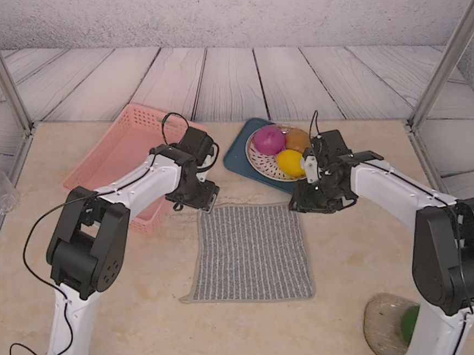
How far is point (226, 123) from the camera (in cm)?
124.9
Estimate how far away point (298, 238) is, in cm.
98.2
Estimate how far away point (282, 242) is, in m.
0.974
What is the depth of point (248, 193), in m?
1.072
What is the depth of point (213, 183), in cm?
91.1
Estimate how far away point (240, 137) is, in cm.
119.3
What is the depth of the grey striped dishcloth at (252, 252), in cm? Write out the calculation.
Real size ≈ 26.1 cm
Opposite edges: (196, 254), (308, 250)
Apparent size = sqrt((308 - 196)^2 + (254 - 250)^2) = 112 px
Focal length ≈ 410 px
Distance = focal length * real size / apparent size = 410 * 26.1 / 112 = 95.5 cm
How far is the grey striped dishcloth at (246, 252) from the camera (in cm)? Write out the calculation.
Real size ≈ 23.8 cm
Opposite edges: (244, 203), (247, 301)
Apparent size = sqrt((247 - 244)^2 + (301 - 203)^2) = 98 px
Distance = focal length * real size / apparent size = 410 * 23.8 / 98 = 99.6 cm
